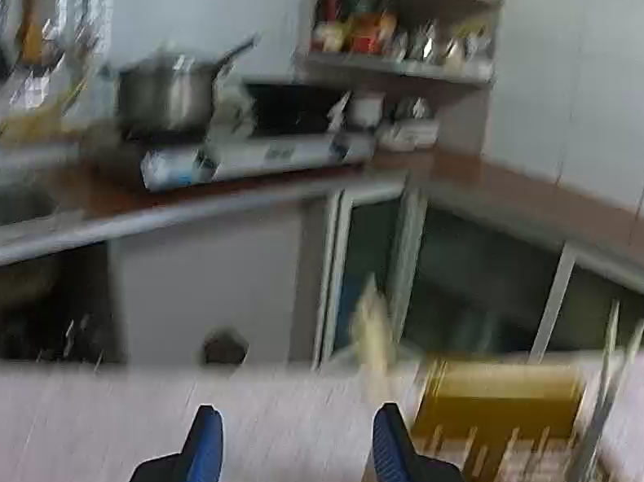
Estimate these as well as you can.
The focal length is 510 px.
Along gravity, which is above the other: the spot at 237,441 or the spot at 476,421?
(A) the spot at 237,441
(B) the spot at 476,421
B
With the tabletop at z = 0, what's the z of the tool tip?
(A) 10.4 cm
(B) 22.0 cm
B
